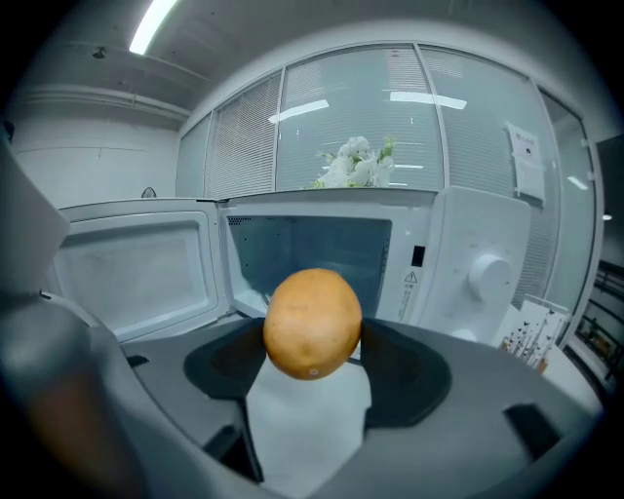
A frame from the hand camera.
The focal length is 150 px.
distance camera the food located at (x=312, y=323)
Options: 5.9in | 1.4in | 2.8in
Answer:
2.8in
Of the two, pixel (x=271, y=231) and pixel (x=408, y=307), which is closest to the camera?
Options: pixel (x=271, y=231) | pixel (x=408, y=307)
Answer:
pixel (x=408, y=307)
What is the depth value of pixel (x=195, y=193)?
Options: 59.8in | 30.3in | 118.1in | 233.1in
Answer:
59.8in
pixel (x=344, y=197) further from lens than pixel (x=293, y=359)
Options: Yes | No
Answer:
Yes
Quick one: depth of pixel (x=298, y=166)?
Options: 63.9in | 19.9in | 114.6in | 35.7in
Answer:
35.7in
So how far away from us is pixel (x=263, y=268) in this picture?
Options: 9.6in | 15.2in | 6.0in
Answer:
15.2in
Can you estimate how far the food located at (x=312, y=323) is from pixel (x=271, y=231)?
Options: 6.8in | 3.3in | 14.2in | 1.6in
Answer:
14.2in
